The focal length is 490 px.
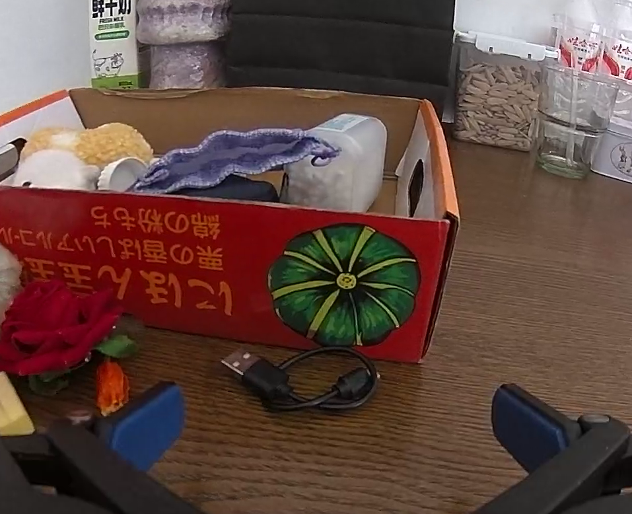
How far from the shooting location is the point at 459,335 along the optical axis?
0.229m

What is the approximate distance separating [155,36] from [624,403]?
0.593 metres

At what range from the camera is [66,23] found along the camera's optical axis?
0.680 m

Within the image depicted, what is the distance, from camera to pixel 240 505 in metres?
0.146

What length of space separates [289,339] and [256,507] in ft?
0.264

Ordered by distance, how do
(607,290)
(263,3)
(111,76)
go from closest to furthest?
(607,290)
(263,3)
(111,76)

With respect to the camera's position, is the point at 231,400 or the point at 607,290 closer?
the point at 231,400

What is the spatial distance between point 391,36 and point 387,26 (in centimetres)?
1.1

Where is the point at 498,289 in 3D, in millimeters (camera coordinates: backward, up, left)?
(-267, -18, -104)

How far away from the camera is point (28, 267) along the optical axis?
0.706 feet

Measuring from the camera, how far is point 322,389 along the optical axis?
0.643 feet

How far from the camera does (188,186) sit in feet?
0.709

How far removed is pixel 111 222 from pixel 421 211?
0.150m

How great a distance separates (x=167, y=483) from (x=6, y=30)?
91.3cm

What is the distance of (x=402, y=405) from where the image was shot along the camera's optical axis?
0.619 feet

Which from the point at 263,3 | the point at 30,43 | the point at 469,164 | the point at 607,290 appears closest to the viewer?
the point at 607,290

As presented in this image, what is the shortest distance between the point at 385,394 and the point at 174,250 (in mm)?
104

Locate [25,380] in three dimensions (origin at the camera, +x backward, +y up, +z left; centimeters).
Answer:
(-18.6, -5.4, 13.0)

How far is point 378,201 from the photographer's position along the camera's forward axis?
35.8 centimetres

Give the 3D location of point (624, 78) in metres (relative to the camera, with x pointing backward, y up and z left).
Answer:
(-0.488, 0.223, -0.375)

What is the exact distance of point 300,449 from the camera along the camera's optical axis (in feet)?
0.553

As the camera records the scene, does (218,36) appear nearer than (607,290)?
No

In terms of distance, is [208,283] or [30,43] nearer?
[208,283]
